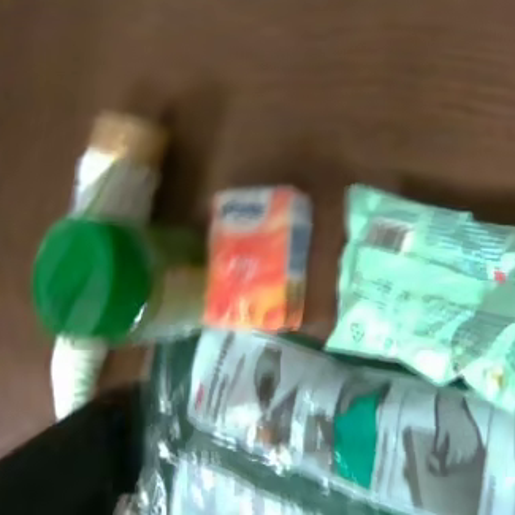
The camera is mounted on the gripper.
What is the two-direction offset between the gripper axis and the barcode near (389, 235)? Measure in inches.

1.1 in right; 1.2 in down

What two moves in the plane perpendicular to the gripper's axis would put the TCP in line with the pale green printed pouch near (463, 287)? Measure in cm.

5.8 cm right; 4.1 cm down

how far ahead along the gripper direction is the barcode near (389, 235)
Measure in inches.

5.6 in

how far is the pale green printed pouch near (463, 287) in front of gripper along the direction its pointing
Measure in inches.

4.5 in

